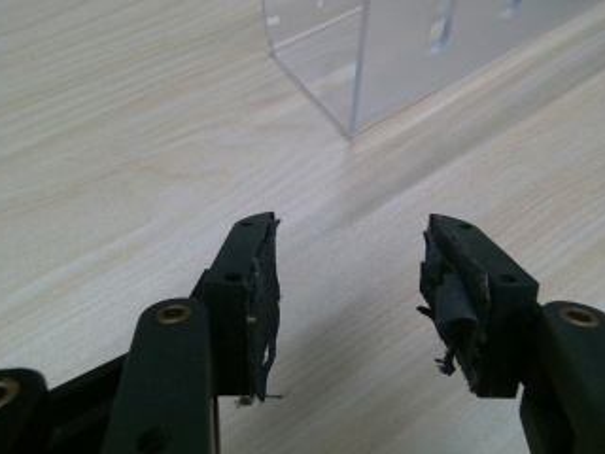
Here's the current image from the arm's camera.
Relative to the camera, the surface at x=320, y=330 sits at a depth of 5.4 inches.
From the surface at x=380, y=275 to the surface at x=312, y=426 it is 2.1 inches.
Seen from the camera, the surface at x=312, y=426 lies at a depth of 4.9 inches.
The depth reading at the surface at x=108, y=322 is 5.5 inches.
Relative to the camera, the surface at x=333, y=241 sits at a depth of 5.9 inches.
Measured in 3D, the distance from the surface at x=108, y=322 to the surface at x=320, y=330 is 2.8 inches.
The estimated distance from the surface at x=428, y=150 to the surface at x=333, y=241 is 2.3 inches.
